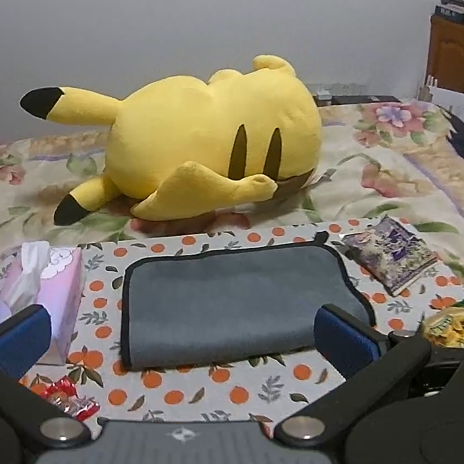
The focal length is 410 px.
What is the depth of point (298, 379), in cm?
41.6
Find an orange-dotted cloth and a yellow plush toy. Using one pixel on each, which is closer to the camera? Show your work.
Orange-dotted cloth: at (182, 388), depth ≈ 41.5 cm
Yellow plush toy: at (209, 136), depth ≈ 65.9 cm
Comparison: 41.5 < 65.9
Answer: orange-dotted cloth
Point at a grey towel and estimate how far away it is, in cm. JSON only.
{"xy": [231, 303], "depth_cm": 50.1}
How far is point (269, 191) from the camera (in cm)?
66.5
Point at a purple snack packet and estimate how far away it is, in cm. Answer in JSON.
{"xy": [396, 254], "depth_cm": 53.4}
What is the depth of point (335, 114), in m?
1.006
